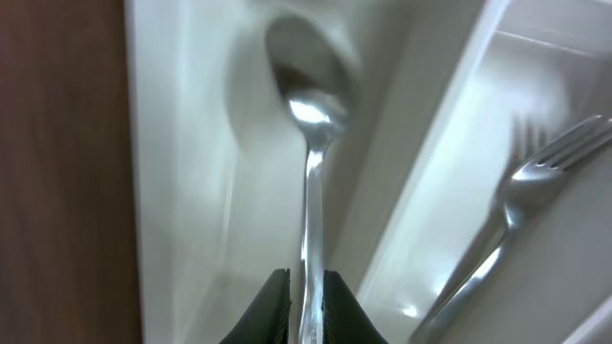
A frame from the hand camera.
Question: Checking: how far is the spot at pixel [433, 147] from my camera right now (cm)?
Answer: 17 cm

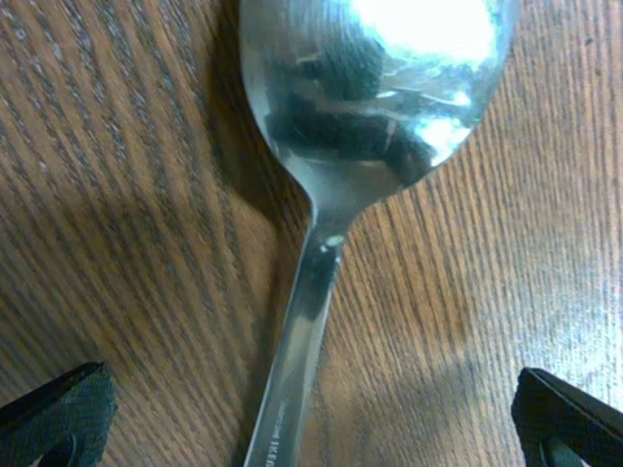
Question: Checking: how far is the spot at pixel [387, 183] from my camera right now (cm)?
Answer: 7 cm

